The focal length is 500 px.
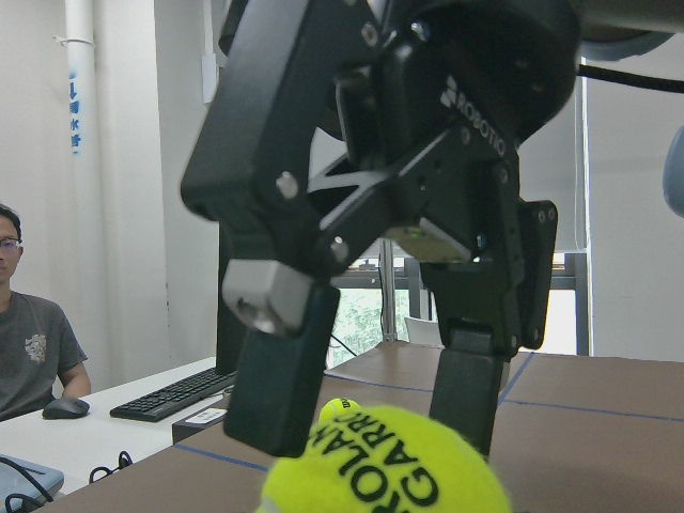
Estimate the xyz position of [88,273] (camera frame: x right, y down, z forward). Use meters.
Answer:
(-1.242, 0.071, 2.425)

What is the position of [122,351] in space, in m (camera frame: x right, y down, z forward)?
(-1.086, 0.457, 2.451)

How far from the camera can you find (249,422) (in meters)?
0.114

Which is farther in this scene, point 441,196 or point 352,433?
point 441,196

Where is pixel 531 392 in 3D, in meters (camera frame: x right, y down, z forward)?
(0.355, 0.252, 0.930)

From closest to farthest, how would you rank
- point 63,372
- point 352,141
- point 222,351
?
point 352,141 < point 222,351 < point 63,372

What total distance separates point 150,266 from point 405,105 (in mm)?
2392

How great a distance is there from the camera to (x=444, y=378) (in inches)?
7.21

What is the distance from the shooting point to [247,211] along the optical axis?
103 millimetres

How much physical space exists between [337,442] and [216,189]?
6.6 cm

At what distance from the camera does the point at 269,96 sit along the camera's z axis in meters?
0.104

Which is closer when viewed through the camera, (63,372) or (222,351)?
(222,351)

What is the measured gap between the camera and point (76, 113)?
238.1 centimetres

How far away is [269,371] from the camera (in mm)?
115

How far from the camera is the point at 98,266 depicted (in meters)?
2.460

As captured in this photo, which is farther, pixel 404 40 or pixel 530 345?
pixel 530 345

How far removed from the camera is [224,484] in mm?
619

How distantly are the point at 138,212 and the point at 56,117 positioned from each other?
705mm

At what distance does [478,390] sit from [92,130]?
265.0cm

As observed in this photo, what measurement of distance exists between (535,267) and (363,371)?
0.953 m

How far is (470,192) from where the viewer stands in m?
0.162

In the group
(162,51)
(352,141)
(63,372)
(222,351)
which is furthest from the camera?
(162,51)

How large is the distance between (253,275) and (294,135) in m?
0.032
